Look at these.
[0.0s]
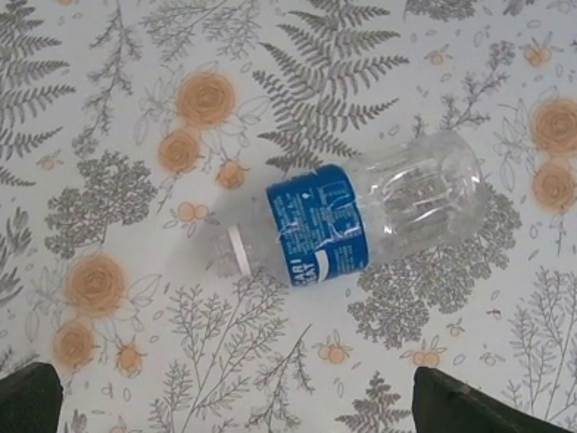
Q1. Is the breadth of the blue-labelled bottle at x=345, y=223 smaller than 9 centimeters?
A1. Yep.

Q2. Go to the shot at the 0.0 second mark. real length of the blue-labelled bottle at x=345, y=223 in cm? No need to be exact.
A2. Approx. 18 centimeters.

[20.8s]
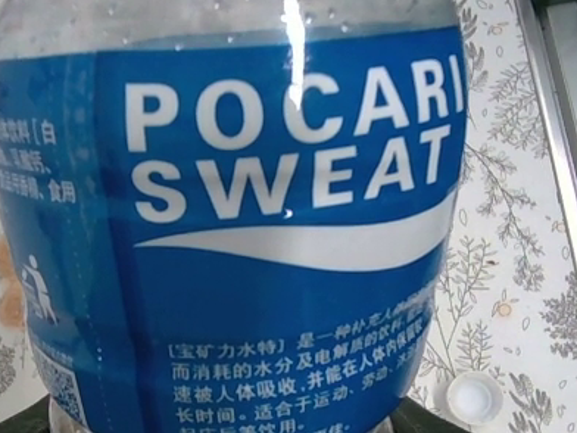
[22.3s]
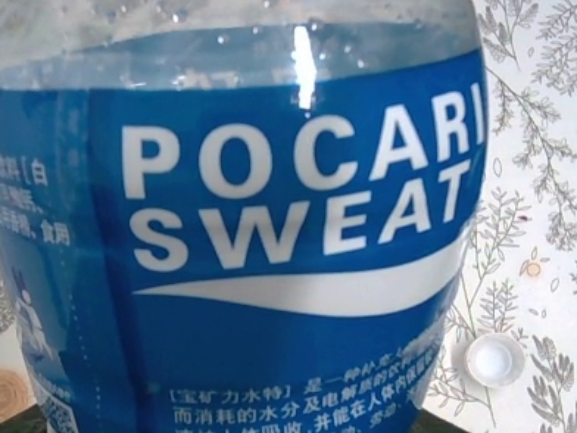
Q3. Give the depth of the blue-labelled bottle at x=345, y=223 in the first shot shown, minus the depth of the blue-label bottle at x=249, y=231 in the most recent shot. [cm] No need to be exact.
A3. 26 centimeters.

